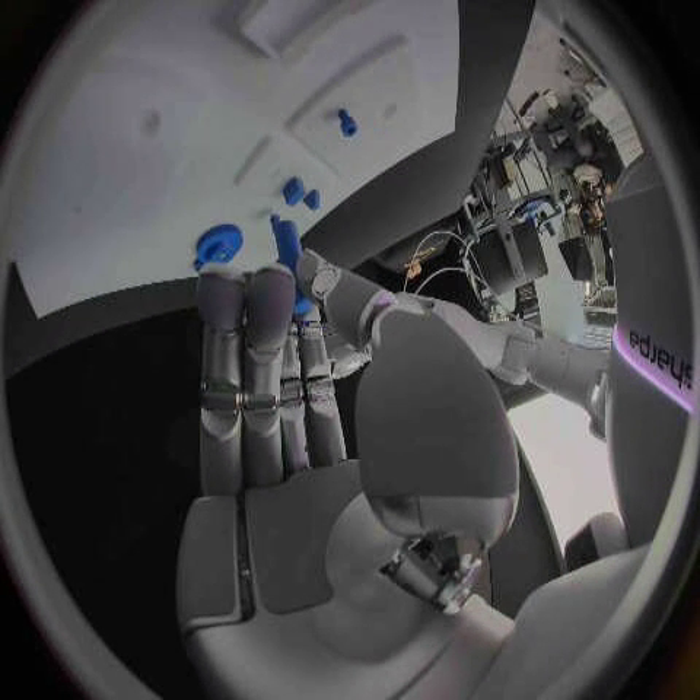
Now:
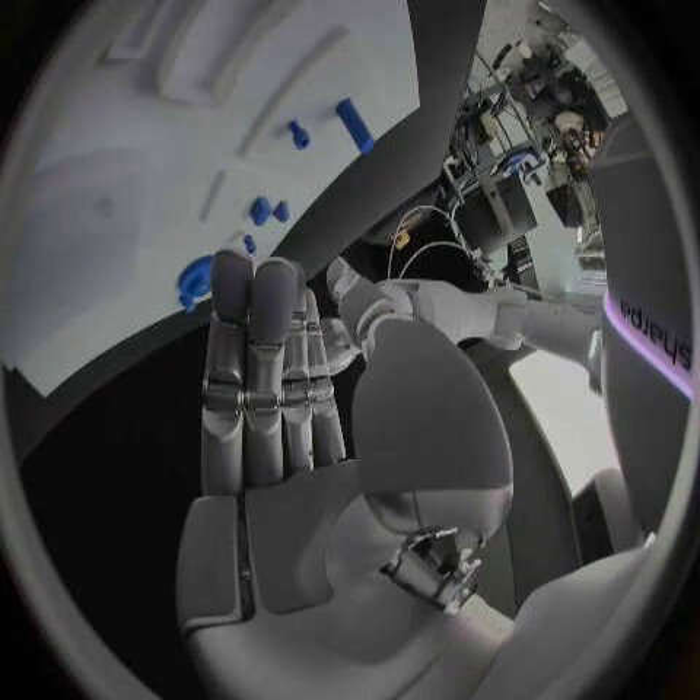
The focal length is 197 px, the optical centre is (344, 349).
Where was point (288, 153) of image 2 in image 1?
[332, 140]
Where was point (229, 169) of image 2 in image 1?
[274, 138]
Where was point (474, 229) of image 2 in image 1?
[487, 268]
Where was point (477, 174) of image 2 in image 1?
[494, 215]
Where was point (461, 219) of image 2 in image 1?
[475, 257]
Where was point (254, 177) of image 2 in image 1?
[295, 154]
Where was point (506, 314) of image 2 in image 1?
[515, 348]
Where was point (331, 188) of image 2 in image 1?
[361, 193]
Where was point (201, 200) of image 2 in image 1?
[241, 160]
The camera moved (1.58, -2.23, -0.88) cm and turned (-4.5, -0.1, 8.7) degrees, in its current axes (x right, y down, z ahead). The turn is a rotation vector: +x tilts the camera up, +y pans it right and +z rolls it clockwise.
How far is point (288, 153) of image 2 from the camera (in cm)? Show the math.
In image 1: (332, 140)
Lens distortion: too large to triangulate
Depth by eye ≈ 14.9 cm
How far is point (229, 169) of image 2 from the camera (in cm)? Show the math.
In image 1: (274, 138)
Lens distortion: too large to triangulate
Depth by eye ≈ 12.2 cm
